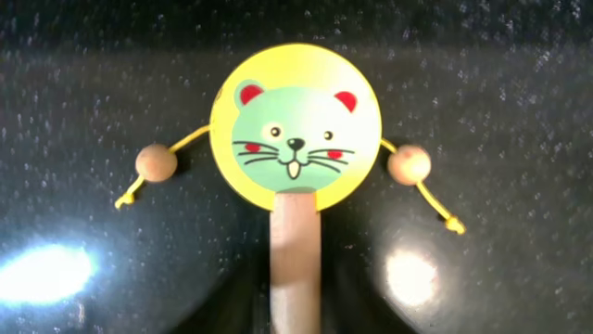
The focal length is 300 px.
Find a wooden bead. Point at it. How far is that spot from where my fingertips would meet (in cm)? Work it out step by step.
Where the fingertips would meet: pixel (295, 263), depth ≈ 9.9 cm
Wooden bead: pixel (155, 160), depth ≈ 9.2 cm
Forward = object depth − fingertip depth = 9.2 − 9.9 = -0.7 cm
Right of the fingertips ≈ -4.3 cm
Down from the fingertips ≈ -3.3 cm
Straight-line distance = √(forward² + right² + down²) = √((-0.7)² + (-4.3)² + (-3.3)²) = 5.5 cm
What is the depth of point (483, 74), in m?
0.096
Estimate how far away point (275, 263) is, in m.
0.085
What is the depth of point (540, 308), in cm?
9.8
